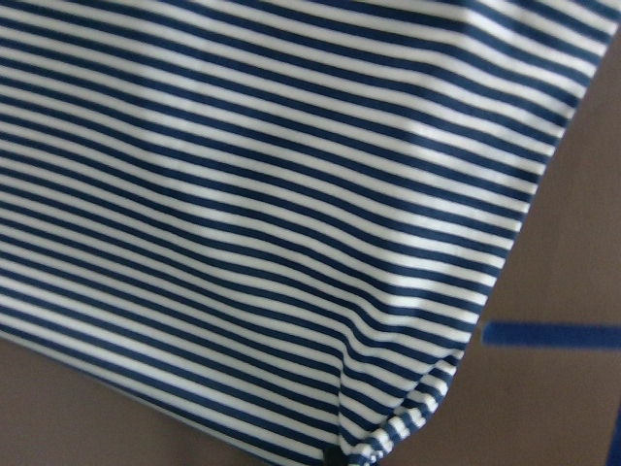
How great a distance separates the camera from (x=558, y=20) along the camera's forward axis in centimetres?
14.6

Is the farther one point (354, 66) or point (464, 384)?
point (464, 384)

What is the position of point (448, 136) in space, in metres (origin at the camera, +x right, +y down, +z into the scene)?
(0.047, -0.032, 0.153)

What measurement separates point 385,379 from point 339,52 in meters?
0.118

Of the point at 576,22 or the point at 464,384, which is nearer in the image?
the point at 576,22

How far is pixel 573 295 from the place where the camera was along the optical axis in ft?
0.562

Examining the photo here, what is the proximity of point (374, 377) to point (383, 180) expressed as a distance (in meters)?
0.072

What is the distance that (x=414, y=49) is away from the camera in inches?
5.93

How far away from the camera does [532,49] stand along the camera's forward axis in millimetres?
148

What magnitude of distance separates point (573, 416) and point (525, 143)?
0.113 m

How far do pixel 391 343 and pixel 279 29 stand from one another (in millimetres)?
121

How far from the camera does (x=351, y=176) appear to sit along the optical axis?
0.162 metres

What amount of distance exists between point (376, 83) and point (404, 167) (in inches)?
1.20

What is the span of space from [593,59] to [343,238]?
4.03 inches

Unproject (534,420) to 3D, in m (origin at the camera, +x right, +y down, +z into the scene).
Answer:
(0.091, 0.077, 0.183)

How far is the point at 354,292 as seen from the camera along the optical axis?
16.8 centimetres

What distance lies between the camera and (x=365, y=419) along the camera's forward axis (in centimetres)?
16.3

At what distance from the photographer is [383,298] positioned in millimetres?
163

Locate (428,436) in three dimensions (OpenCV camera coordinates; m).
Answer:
(0.048, 0.085, 0.186)

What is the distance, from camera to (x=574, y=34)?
0.146 metres
